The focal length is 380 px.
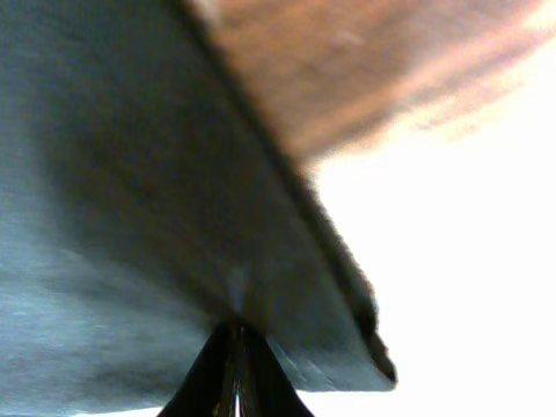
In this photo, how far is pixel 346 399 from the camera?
4.50 inches

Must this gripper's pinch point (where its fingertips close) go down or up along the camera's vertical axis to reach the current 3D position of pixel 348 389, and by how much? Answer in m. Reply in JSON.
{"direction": "down", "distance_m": 0.018}

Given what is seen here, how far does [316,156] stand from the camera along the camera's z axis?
0.203 ft

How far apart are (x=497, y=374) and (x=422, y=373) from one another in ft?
0.065

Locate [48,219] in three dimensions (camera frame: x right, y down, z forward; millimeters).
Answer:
(-44, 2, 67)

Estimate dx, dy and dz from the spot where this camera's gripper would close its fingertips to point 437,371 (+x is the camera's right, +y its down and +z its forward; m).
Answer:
(0.053, 0.009, 0.011)

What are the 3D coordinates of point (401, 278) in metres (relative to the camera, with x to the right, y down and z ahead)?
(0.025, 0.014, 0.081)

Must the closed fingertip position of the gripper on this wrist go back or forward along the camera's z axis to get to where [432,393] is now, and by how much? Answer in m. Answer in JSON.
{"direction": "forward", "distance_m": 0.019}

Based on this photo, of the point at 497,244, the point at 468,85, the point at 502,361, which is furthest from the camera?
the point at 502,361

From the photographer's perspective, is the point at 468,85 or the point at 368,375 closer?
the point at 468,85

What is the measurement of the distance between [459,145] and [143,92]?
0.050 meters

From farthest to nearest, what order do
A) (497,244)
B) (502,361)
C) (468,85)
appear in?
(502,361)
(497,244)
(468,85)

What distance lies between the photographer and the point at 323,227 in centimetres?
7.1

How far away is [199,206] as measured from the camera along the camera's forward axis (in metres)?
0.066

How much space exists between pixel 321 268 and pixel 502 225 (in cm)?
3.4

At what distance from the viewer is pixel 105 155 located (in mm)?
59

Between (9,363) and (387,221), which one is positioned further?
(9,363)

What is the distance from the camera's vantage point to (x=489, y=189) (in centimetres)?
6.9

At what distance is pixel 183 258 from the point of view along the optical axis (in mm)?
74

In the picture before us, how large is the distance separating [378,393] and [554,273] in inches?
2.22

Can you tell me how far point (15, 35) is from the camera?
0.046 metres

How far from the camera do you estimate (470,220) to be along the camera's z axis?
73mm

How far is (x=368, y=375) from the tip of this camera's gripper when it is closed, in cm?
3.8

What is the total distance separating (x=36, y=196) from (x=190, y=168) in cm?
2.9

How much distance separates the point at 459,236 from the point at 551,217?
1.6 centimetres

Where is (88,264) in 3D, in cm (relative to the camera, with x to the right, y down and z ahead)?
(-4.0, 1.2, 7.5)

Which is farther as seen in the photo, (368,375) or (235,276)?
(368,375)
